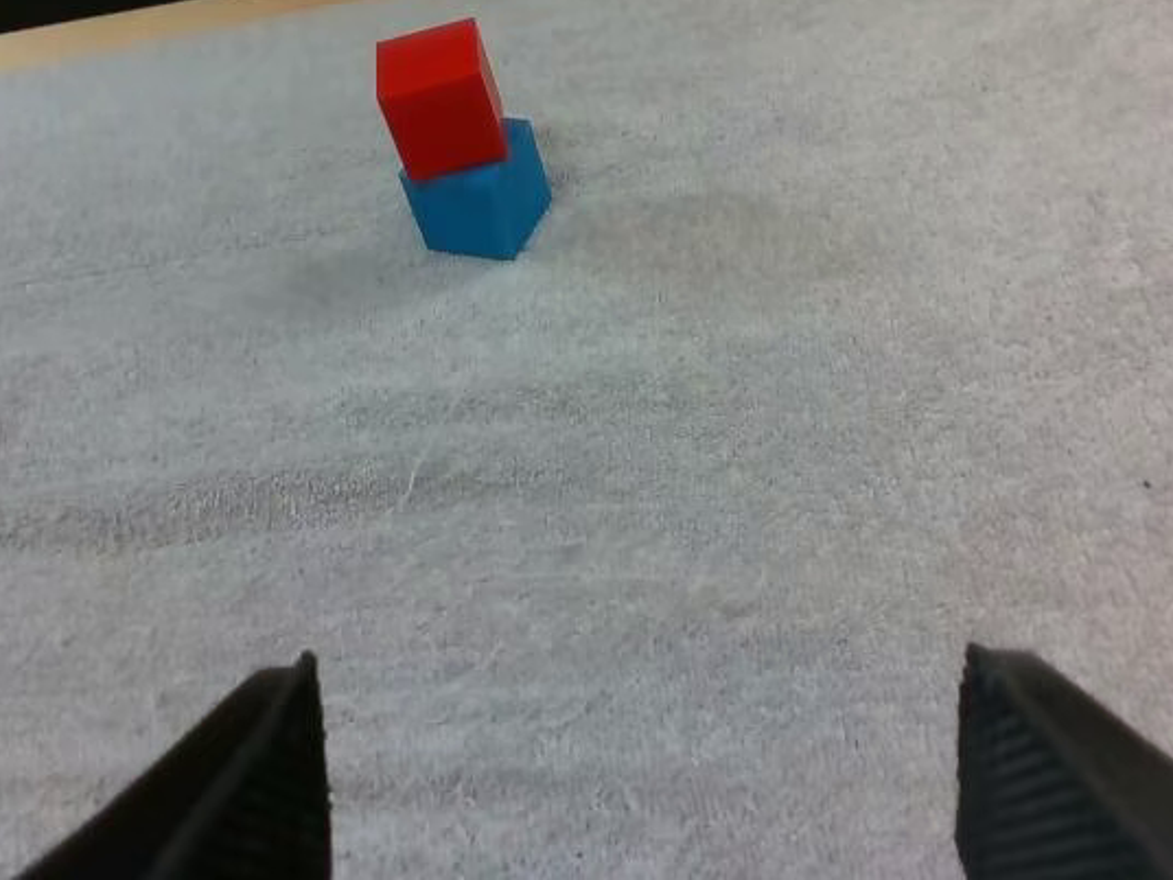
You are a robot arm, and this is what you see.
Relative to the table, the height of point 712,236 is 0 mm.
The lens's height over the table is 321 mm.
